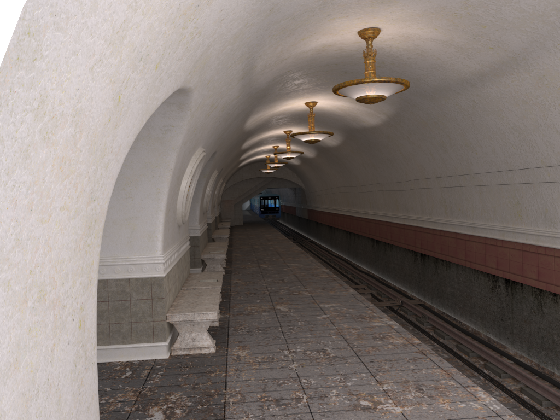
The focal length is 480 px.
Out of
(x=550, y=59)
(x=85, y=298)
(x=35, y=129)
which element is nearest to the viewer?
(x=35, y=129)

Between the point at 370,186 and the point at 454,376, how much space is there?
11.7m

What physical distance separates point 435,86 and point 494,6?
9.21 feet

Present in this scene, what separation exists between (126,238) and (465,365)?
6088mm

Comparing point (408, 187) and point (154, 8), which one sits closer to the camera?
point (154, 8)

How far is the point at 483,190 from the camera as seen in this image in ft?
29.6

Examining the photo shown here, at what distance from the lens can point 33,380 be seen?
6.76 feet

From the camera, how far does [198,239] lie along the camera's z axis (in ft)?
38.4

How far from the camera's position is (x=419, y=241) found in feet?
41.0

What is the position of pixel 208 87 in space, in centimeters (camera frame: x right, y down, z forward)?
(-73, -125, 493)

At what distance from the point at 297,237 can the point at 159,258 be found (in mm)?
26342

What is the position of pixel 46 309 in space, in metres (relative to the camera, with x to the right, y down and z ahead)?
(-1.05, 0.45, 2.18)

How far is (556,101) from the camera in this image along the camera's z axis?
6.13 meters

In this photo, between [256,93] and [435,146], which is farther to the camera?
[435,146]

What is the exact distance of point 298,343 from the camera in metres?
6.17

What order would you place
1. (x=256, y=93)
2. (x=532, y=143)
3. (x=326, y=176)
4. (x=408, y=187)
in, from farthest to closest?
1. (x=326, y=176)
2. (x=408, y=187)
3. (x=256, y=93)
4. (x=532, y=143)

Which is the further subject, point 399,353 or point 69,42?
point 399,353

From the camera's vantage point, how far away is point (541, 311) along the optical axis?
25.4ft

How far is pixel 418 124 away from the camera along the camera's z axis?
32.7ft

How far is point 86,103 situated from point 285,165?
1094 inches

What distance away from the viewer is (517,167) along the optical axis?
777 cm

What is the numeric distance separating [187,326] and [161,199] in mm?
1580

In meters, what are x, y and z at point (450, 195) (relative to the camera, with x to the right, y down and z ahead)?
(3.68, -0.31, 10.47)
